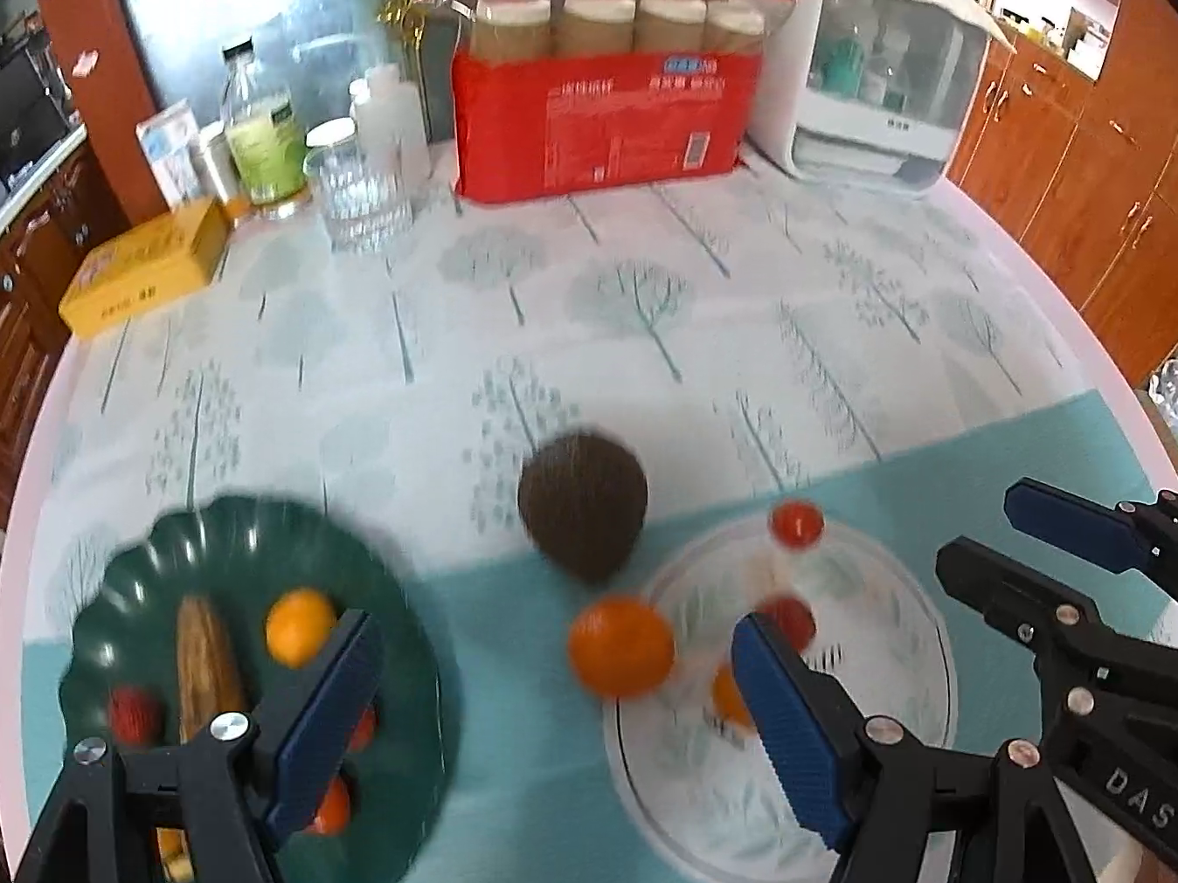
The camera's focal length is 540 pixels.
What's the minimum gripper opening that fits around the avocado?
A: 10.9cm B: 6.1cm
B

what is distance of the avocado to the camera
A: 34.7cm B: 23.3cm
B

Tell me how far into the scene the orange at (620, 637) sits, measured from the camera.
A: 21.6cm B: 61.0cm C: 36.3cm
A

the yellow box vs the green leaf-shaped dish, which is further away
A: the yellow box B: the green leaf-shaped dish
A

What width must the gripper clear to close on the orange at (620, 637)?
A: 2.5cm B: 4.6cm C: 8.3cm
B

